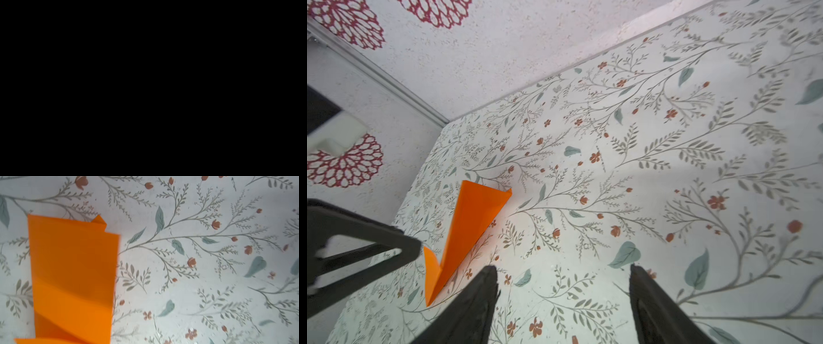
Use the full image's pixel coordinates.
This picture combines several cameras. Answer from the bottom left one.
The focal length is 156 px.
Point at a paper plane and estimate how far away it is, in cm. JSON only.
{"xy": [71, 287], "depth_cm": 19.7}
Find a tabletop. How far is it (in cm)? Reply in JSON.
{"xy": [230, 287], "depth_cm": 21.3}
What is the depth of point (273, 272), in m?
0.21
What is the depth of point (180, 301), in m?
0.21
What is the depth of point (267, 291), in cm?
21.7
